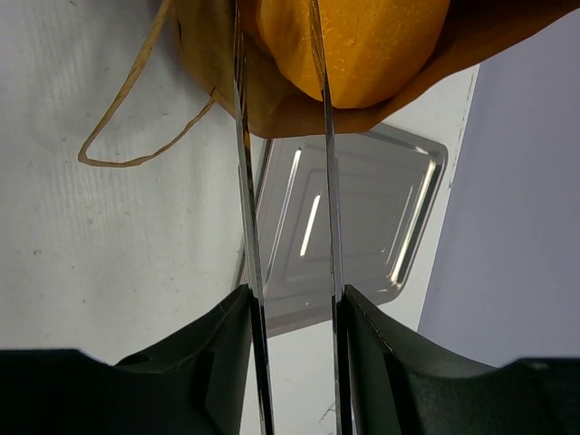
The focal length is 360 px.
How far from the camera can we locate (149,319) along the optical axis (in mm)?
302

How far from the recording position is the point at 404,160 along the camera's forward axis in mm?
480

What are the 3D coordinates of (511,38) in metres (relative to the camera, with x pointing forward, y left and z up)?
(0.194, -0.118, 0.102)

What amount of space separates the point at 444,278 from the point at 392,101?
55.3cm

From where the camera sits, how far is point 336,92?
0.730 ft

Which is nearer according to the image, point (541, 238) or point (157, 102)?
point (157, 102)

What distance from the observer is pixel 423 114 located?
47.5cm

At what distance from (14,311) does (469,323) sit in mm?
698

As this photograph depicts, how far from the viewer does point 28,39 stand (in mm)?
188

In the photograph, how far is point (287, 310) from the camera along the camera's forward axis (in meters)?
0.425

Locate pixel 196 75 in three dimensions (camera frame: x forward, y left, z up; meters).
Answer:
(0.246, 0.070, 0.103)

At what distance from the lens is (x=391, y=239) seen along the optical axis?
533 mm

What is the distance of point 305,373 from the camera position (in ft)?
1.683

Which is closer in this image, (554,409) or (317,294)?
(554,409)

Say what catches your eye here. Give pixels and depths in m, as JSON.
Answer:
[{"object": "round orange bun", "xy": [381, 45], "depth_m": 0.214}]

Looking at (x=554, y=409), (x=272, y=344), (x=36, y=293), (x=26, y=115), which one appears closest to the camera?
(x=554, y=409)

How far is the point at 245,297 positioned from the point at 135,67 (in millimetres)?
182

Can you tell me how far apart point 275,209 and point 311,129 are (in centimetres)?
13.8
